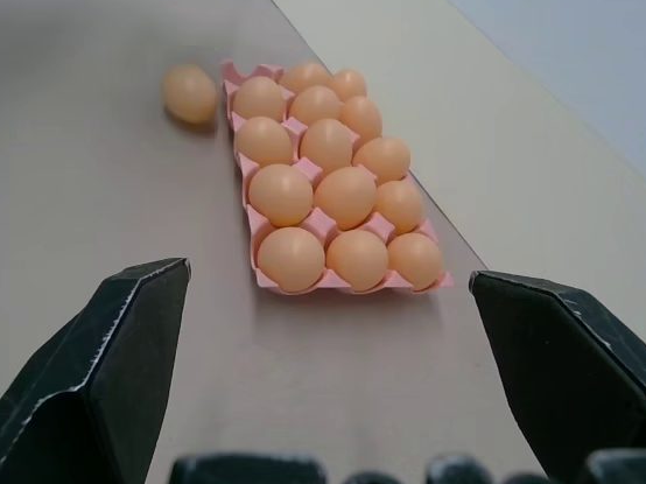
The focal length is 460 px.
Could you estimate how far the spot at 247,175 is from the camera?
Answer:
12in.
Answer this for the image: the spot at 320,197 closer to the camera than the spot at 569,439? Return a boolean.
Answer:
False
Which is the far one, the spot at 627,399 or the spot at 345,376?
Answer:
The spot at 345,376.
How far off is the spot at 258,85 from whoever took this picture?
Answer:
14in.
From the camera, how far is the spot at 151,426?
Answer:
3in.
